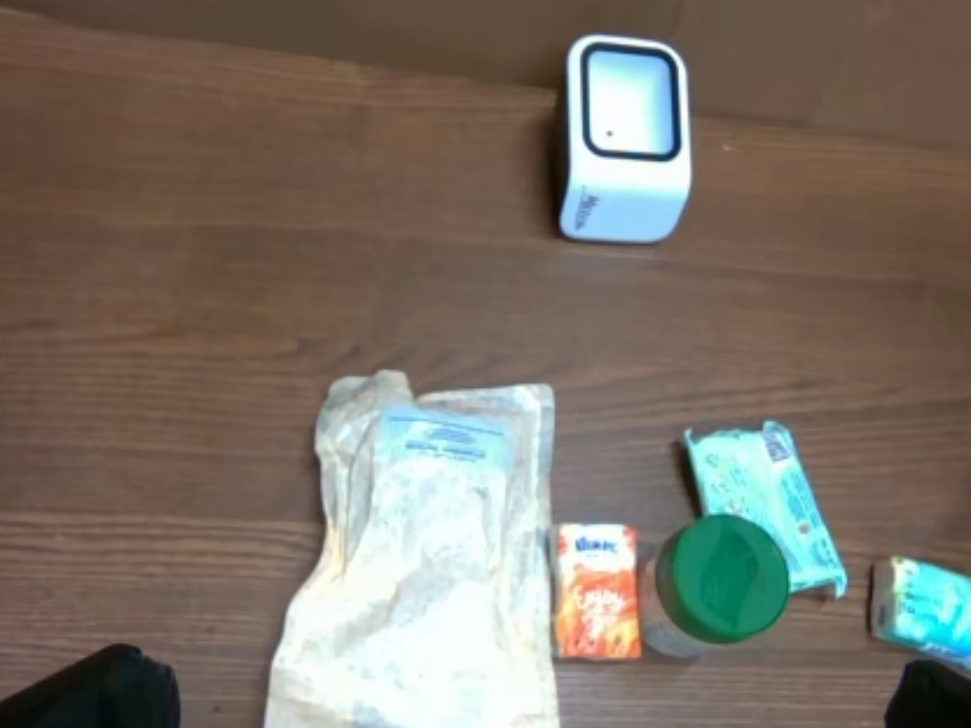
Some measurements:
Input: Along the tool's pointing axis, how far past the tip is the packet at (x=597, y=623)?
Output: 26.5 cm.
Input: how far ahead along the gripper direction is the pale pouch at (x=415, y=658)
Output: 23.6 cm.
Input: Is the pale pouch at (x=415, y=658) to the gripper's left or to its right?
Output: Left.
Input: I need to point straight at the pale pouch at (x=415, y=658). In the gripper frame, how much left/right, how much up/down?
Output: Left 5.8 cm, down 21.7 cm.
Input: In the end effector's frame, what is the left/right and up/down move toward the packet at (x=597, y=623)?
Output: Right 4.1 cm, down 21.8 cm.
